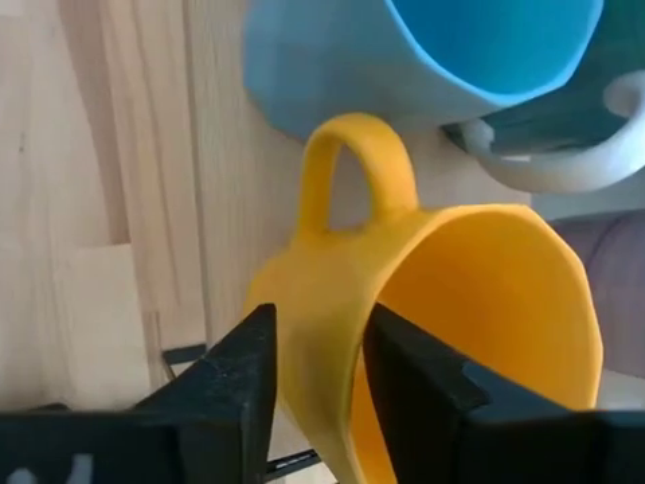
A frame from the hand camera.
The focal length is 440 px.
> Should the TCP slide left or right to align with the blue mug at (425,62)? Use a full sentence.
In this image, the blue mug at (425,62) sits on the gripper's right.
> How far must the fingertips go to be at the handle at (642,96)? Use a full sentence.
The gap between the jaw tips and the handle at (642,96) is about 125 millimetres.
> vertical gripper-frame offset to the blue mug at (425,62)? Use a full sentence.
To line the gripper up with the blue mug at (425,62) in its own frame, it must move 60 millimetres up.
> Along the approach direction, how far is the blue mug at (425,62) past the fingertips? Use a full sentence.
Along where the gripper points, the separation between its tips and the blue mug at (425,62) is 24 millimetres.
